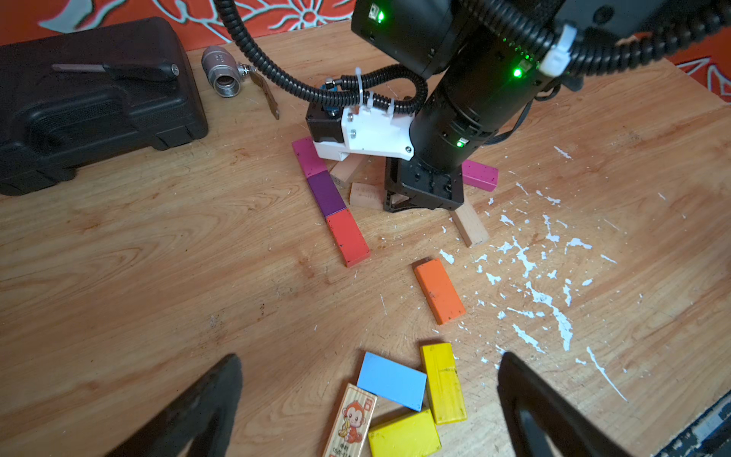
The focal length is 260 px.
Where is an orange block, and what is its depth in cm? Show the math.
Pixel: (445, 303)
Edges: (426, 297), (452, 284)
Span in pixels = sqrt((452 - 426)^2 + (297 - 284)^2) = 29 px
Physical span: about 3.2 cm
Depth = focal length * physical span / span in pixels = 260 * 3.2 / 29 = 28.7 cm
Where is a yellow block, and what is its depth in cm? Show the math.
Pixel: (438, 356)
Edges: (427, 387), (458, 379)
Span in pixels = sqrt((458 - 427)^2 + (387 - 379)^2) = 32 px
Physical span: about 3.0 cm
Depth = focal length * physical span / span in pixels = 260 * 3.0 / 32 = 24.4 cm
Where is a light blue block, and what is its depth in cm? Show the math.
Pixel: (389, 379)
Edges: (361, 369), (424, 393)
Span in pixels = sqrt((424 - 361)^2 + (393 - 369)^2) = 67 px
Physical span: about 6.0 cm
Depth = focal length * physical span / span in pixels = 260 * 6.0 / 67 = 23.3 cm
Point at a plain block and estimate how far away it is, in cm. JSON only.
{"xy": [331, 203], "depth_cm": 30.8}
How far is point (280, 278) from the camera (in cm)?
28.1
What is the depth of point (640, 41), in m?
0.120
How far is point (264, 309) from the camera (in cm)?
26.7
